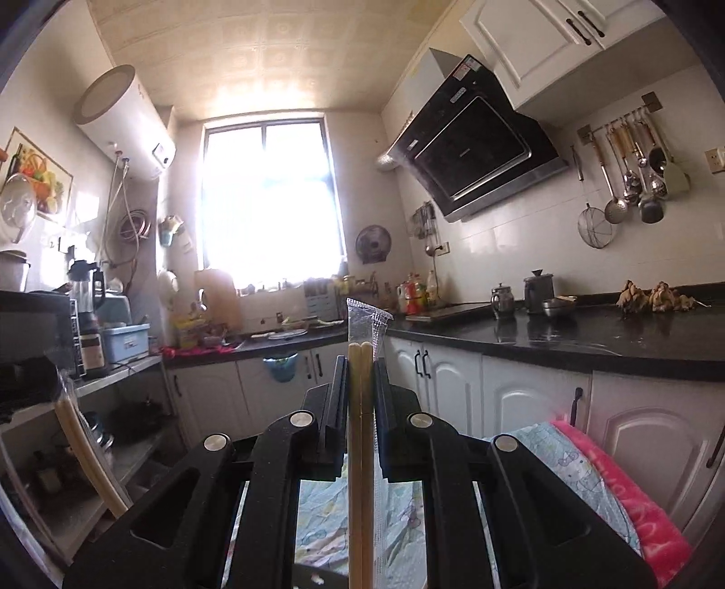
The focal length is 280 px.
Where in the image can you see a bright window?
[268,204]

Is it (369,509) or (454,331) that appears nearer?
(369,509)

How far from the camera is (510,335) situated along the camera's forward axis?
73.3 cm

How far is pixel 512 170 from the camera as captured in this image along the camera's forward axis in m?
1.002

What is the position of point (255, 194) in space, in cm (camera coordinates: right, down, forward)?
(-85.2, -83.9, 203.7)

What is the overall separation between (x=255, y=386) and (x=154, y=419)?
0.592 m

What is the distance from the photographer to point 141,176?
4.245 feet

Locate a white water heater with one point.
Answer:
(122, 118)

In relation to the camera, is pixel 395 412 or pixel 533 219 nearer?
pixel 395 412

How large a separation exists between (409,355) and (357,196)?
1444 mm

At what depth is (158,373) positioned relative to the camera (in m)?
1.175

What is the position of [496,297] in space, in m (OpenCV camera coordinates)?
(0.576, -0.001, 1.082)

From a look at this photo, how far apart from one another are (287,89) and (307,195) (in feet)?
3.210

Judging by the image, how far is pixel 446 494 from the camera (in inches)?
1.99

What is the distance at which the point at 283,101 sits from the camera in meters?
1.941

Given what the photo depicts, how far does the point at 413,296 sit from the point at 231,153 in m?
1.954

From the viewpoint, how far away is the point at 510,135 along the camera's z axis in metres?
0.879

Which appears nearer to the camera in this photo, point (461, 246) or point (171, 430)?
point (171, 430)

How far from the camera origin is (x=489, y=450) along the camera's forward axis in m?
0.068
